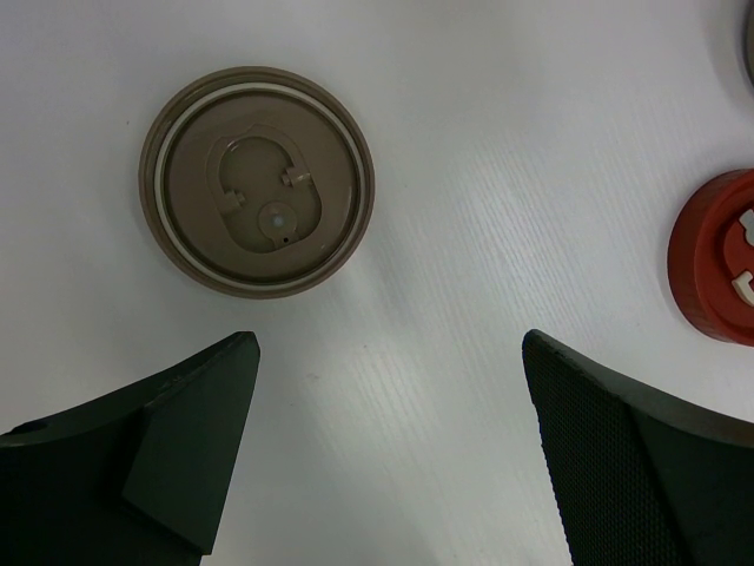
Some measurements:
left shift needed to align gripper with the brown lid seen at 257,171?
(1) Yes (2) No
(1)
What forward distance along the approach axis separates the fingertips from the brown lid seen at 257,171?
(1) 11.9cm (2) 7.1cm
(1)
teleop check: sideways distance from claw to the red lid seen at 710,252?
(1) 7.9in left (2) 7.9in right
(2)
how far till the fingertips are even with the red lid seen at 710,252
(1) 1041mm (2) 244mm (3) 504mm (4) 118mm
(4)
